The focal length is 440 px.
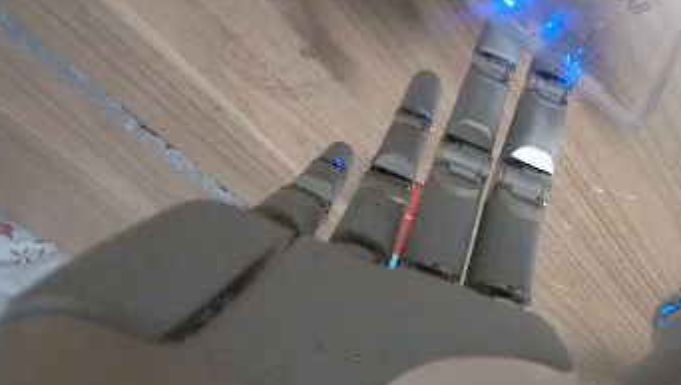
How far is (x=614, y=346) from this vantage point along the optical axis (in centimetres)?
31.7

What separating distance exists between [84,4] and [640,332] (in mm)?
399

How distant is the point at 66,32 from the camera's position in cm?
29.5

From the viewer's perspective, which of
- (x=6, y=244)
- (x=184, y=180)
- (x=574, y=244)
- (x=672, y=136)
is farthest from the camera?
(x=6, y=244)

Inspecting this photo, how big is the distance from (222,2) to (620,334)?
33.3 cm

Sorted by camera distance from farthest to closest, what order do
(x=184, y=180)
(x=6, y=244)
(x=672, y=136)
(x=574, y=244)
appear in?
(x=6, y=244)
(x=184, y=180)
(x=574, y=244)
(x=672, y=136)

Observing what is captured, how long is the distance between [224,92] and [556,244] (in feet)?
0.715

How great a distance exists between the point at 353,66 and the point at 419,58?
3.6 centimetres

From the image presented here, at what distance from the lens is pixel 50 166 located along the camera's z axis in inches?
16.46

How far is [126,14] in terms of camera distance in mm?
266

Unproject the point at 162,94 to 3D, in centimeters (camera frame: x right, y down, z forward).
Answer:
(-10.0, -5.5, 30.2)

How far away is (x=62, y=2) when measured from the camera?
278 millimetres

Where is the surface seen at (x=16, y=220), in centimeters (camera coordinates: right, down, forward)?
(-28.9, 2.1, 52.0)

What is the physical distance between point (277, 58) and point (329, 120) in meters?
0.041

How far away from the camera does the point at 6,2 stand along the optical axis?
29.6 cm

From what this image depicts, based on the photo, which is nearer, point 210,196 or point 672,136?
point 672,136

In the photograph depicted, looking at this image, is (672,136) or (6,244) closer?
(672,136)

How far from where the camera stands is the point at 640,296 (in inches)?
10.43

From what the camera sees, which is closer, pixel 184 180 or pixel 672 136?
pixel 672 136

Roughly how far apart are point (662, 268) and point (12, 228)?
572 mm

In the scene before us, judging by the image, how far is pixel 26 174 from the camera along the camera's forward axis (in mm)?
442

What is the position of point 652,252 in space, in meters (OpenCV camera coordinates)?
(0.188, 0.035, 0.233)

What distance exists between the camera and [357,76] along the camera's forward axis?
0.759ft
